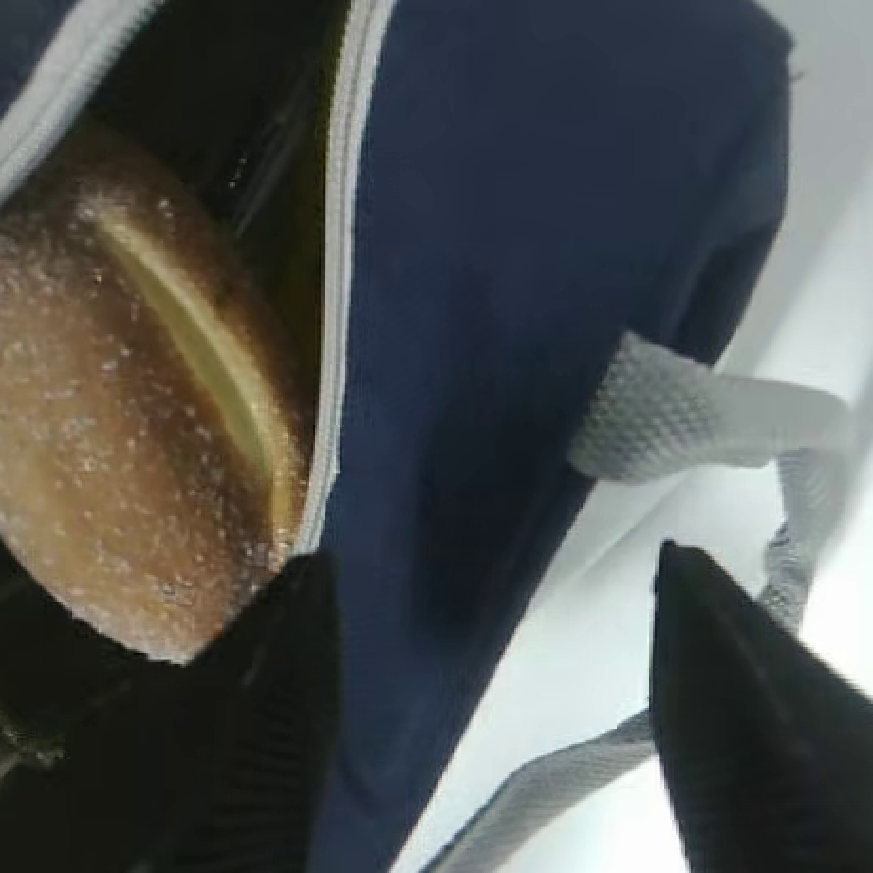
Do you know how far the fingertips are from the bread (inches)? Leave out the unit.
2.7
